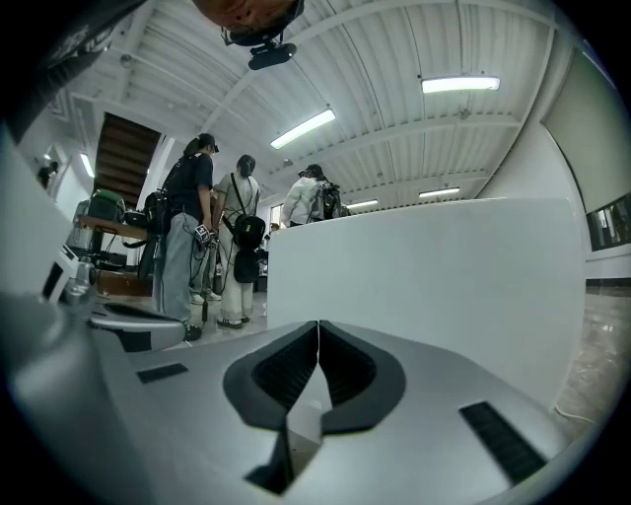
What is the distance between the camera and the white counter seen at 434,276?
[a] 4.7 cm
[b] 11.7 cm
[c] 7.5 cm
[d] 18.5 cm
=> [d]
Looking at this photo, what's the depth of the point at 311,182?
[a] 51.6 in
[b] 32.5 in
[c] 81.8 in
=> [a]
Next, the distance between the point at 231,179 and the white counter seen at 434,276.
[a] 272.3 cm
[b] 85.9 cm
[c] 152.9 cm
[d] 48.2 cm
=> [c]
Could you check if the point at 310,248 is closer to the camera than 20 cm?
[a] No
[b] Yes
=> [a]
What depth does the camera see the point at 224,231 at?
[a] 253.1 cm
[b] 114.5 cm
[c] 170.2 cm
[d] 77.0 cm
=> [b]
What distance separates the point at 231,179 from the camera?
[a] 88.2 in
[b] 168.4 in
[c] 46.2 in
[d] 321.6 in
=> [c]
